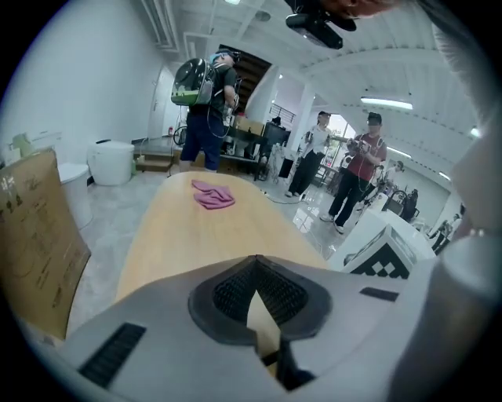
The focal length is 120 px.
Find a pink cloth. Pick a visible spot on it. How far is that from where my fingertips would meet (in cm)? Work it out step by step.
Where the fingertips would meet: at (261, 253), depth ≈ 11.0 cm
Pink cloth: at (215, 197), depth ≈ 43.8 cm
Ahead = object depth - fingertip depth = 43.8 - 11.0 = 32.8 cm
Right of the fingertips ≈ -15.4 cm
Down from the fingertips ≈ -5.8 cm
Total distance = √(ahead² + right² + down²) = √(32.8² + (-15.4)² + (-5.8)²) = 36.7 cm
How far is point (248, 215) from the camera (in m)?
0.423
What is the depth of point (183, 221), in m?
0.305
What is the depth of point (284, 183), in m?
2.538
